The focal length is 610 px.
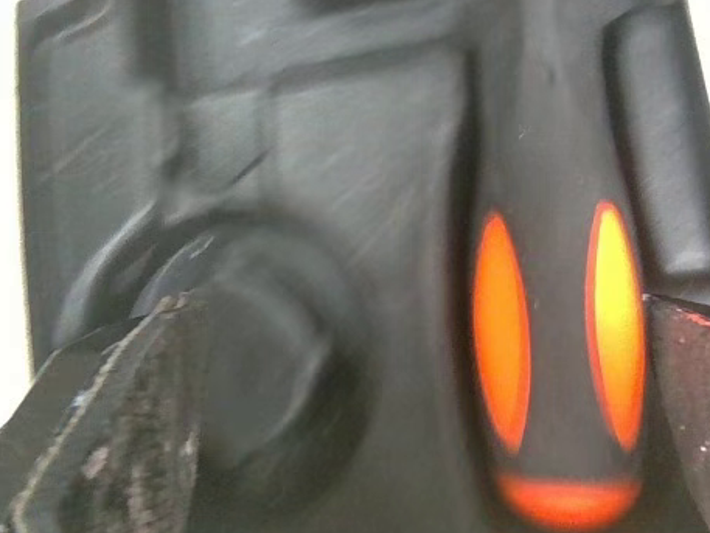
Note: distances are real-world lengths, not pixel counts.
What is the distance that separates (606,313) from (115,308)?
0.289ft

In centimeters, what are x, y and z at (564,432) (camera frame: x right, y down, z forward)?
(3.0, 2.3, 8.6)

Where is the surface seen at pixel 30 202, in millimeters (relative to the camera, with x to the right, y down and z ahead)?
(-64, -13, 122)

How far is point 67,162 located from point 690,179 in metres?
0.11

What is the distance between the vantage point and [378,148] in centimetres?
10.8

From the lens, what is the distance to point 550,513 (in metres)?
0.09

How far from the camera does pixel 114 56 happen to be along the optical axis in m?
0.12

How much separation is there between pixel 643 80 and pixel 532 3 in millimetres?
23

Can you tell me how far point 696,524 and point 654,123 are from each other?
0.205ft

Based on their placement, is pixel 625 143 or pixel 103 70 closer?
pixel 625 143

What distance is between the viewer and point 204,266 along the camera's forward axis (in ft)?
0.37

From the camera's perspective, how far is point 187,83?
12.3 centimetres

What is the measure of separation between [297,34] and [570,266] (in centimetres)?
7.0

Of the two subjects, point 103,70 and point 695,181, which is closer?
point 695,181

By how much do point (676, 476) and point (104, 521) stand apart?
0.08 m

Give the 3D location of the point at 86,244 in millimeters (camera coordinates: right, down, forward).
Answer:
(-51, -4, 118)

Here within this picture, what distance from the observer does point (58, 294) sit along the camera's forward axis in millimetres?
118

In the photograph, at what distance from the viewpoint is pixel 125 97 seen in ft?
0.40

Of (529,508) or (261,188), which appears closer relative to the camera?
(529,508)

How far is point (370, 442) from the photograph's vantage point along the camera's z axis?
10.1 cm

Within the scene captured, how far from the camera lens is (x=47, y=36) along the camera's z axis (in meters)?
0.13
